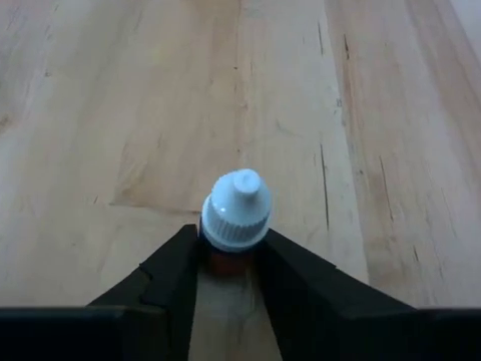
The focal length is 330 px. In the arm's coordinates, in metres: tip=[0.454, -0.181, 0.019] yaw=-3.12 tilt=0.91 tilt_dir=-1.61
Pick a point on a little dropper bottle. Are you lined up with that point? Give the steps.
Little dropper bottle: pixel (235, 213)
Spot straight below the gripper: (228, 240)
Offset right in the picture ≈ -0.004 m
Offset up in the picture ≈ -0.006 m (measured in the arm's xy plane; from this camera angle, the point appears above the landing spot)
Picture right, in the arm's axes = (cos(yaw), sin(yaw)) = (cos(-3.12), sin(-3.12)) = (-1.000, -0.022)
Picture up, in the arm's axes = (-sin(yaw), cos(yaw)) = (0.022, -1.000)
Move = offset right × picture right + offset up × picture up = -0.004 × (-1.000, -0.022) + (-0.006) × (0.022, -1.000) = (0.004, 0.006) m
New position = tip + move = (0.454, -0.181) + (0.004, 0.006) = (0.458, -0.175) m
Distance to move = √(0.004² + 0.006²) = 0.007 m
Lined up (within 0.02 m)? 0.007 < 0.02, so yes
